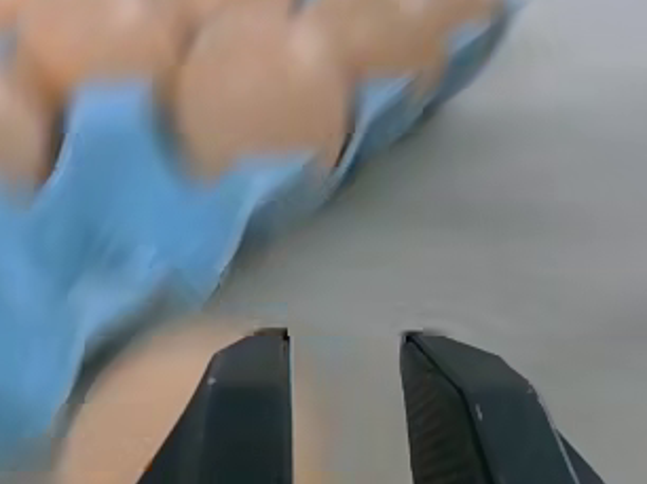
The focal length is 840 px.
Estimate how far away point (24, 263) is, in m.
0.162
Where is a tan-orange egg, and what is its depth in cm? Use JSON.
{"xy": [261, 85], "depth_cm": 18.2}
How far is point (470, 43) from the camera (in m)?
0.239
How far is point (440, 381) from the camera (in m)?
0.082
